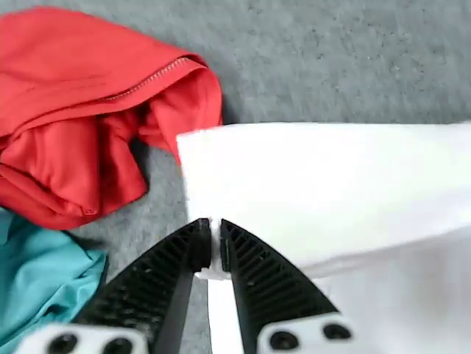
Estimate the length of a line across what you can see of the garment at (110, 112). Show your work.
Physical size: about 14.1 cm
Endpoints: (110, 23), (110, 212)
Apparent size = 212 - 23 = 189 px
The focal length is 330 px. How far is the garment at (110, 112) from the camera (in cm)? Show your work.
Distance from the camera = focal length * physical size / apparent size = 330 * 14.1 / 189 = 24.6 cm
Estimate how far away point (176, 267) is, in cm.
10.3
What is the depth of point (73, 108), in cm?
23.2
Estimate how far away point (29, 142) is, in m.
0.231
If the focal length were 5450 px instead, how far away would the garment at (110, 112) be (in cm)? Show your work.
Distance from the camera = focal length * physical size / apparent size = 5450 * 14.1 / 189 = 406.6 cm
